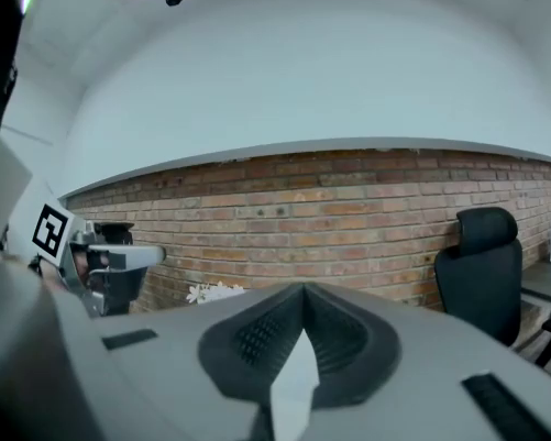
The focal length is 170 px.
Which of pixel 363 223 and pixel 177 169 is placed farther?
pixel 177 169

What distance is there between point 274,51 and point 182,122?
55.2cm

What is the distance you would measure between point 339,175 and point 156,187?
0.981m

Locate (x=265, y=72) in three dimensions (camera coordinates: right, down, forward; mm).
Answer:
(-67, -635, 555)

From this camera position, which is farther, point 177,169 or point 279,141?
point 177,169

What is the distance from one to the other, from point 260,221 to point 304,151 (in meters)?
0.339

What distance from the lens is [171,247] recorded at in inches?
32.47

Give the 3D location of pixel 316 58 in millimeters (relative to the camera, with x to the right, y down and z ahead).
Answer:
(150, -691, 498)

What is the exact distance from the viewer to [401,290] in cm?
54.4

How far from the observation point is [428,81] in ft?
1.210

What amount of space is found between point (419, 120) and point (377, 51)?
409mm

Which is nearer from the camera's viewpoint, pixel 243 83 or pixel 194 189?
pixel 243 83

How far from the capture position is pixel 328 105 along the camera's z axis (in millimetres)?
489

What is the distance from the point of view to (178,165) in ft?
2.378

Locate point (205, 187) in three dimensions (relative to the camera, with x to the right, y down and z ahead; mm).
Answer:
(-342, -152, 773)

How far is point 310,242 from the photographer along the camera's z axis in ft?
2.113

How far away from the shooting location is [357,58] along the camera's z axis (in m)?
0.450

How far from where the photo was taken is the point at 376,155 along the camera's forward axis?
0.571 meters

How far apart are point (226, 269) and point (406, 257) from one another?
0.766 metres

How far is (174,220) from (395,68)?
127.4 centimetres

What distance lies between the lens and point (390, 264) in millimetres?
560
